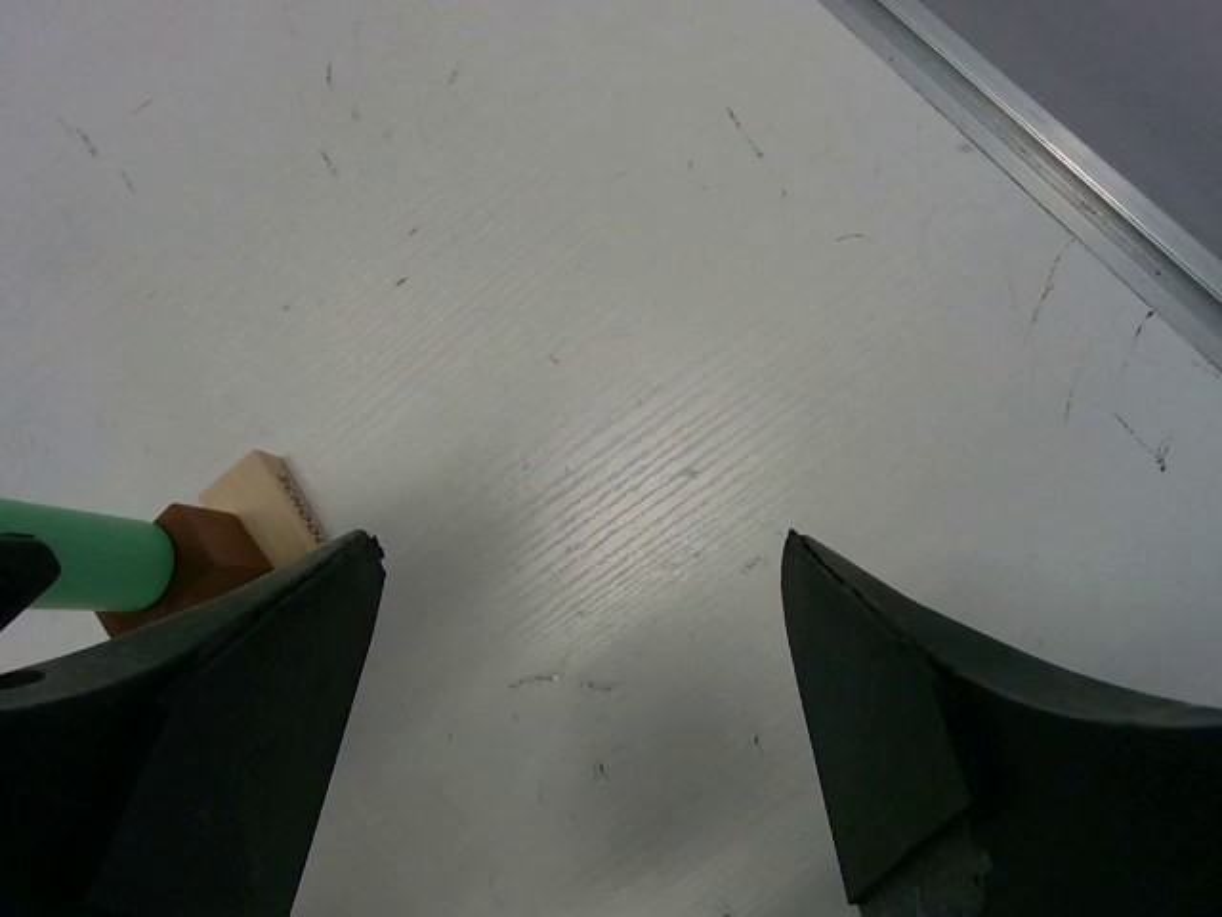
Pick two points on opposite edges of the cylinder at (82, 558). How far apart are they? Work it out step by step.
Real span ≈ 2.8 cm
Endpoints: (75, 609), (90, 512)
Span in pixels = sqrt((90 - 75)^2 + (609 - 512)^2) = 98 px
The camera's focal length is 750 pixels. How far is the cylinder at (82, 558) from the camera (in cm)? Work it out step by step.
Distance = focal length * real span / span in pixels = 750 * 2.8 / 98 = 21.4 cm
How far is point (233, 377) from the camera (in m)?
0.30
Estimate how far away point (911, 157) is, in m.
0.25
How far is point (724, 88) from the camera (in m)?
0.28
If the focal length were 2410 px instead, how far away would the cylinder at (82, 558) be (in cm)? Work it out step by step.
Distance = focal length * real span / span in pixels = 2410 * 2.8 / 98 = 68.9 cm
